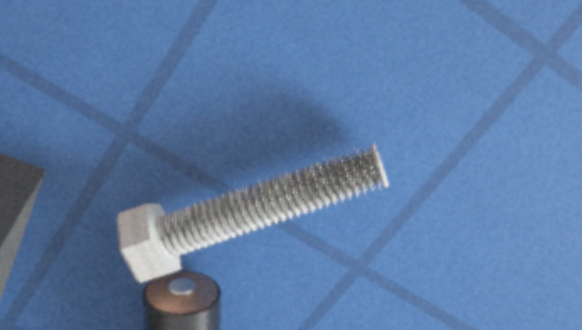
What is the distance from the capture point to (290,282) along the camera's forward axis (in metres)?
0.14

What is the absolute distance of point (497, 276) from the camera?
5.57 inches

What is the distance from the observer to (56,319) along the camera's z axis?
0.468 feet

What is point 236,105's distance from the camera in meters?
0.12

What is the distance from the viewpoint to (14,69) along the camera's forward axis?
0.12m

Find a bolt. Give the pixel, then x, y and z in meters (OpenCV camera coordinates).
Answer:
(238, 212), at (-0.009, 0.008, 0.123)

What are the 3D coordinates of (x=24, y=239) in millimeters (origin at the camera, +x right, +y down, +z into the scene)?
(-50, 14, 135)

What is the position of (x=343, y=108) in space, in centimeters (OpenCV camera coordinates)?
(0.9, -0.9, 12.5)

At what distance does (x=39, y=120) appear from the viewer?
0.12m

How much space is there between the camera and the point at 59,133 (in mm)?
125

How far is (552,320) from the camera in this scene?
14.7cm
